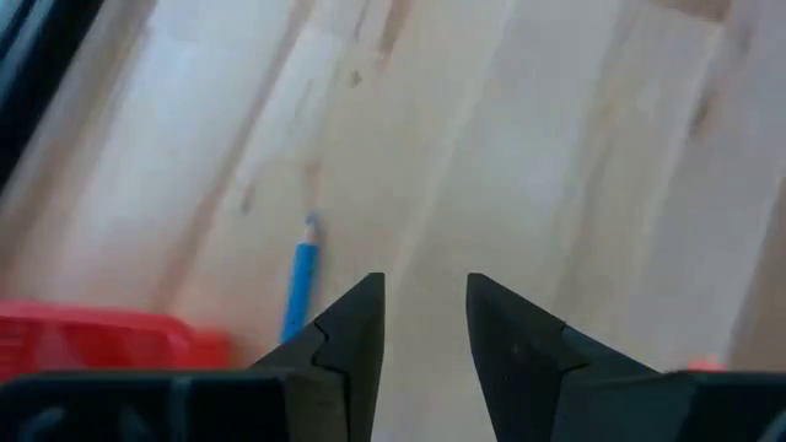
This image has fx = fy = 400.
Depth-wise, along the approach, the long thin blue pen at (x=299, y=273) lies in front of the fingers by 57 millimetres.
The long thin blue pen at (x=299, y=273) is positioned to the gripper's left.
